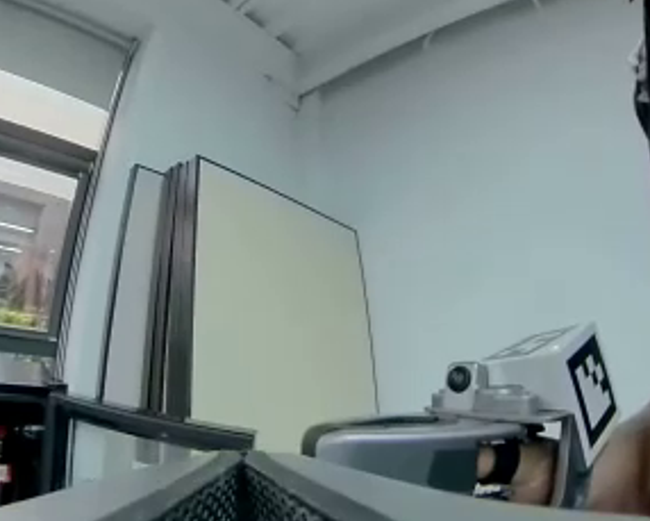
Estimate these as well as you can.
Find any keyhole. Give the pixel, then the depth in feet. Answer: The camera can't see the keyhole from here.
